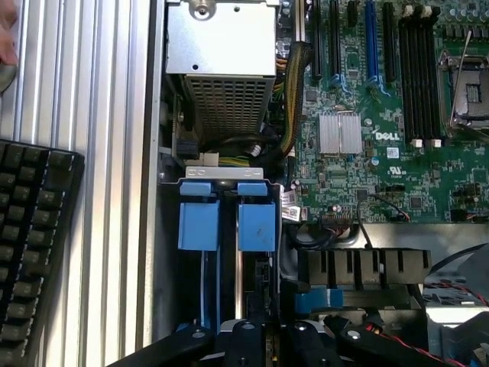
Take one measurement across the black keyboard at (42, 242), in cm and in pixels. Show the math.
Real size ~ 18.2 cm
Edges: (42, 147), (42, 332)
Apparent size = 332 - 147 = 185 px
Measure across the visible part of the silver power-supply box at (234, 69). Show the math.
Real size ~ 6.1 cm
Edges: (166, 68), (274, 70)
Apparent size = sqrt((274 - 166)**2 + (70 - 68)**2) = 108 px
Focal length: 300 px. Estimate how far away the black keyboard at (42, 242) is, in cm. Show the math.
Distance = focal length * real size / apparent size = 300 * 18.2 / 185 = 29.5 cm
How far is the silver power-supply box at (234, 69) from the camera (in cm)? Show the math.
Distance = focal length * real size / apparent size = 300 * 6.1 / 108 = 16.9 cm
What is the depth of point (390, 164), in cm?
31.5
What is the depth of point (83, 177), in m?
0.325
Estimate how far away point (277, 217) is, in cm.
17.2
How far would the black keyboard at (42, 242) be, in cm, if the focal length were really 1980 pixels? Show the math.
Distance = focal length * real size / apparent size = 1980 * 18.2 / 185 = 194.8 cm
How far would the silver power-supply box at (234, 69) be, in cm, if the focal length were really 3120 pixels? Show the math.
Distance = focal length * real size / apparent size = 3120 * 6.1 / 108 = 176.2 cm
